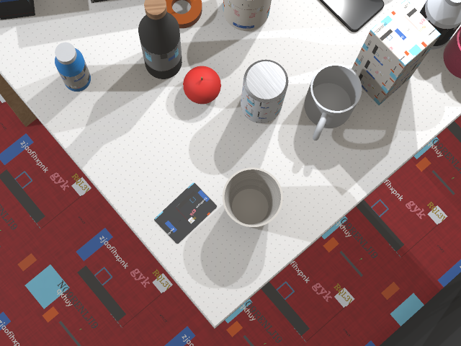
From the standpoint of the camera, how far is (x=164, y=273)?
7.430ft

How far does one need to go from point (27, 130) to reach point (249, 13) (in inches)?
44.30

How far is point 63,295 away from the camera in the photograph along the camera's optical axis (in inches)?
88.46

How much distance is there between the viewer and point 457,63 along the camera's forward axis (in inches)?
55.14

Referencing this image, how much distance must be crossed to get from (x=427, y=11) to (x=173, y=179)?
1.529ft

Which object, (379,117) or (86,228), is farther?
(86,228)

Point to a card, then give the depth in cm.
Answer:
(185,213), 138.0 cm

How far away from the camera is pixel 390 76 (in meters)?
1.30

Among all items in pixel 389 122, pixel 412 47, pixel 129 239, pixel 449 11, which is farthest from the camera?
pixel 129 239

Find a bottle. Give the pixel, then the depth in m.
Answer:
(160, 40), 1.275 m

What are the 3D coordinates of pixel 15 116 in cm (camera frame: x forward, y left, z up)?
(234.1, 56.5, 14.9)

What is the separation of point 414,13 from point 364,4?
0.693ft

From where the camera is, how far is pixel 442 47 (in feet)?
4.75

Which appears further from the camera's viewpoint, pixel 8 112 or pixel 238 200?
pixel 8 112

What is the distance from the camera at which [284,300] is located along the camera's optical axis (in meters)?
2.26

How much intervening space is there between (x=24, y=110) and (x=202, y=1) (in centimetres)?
91.9

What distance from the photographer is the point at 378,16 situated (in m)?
1.46

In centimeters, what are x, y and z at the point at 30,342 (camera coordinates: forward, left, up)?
(222.0, 49.8, -42.3)

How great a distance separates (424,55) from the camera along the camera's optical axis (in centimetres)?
131.1
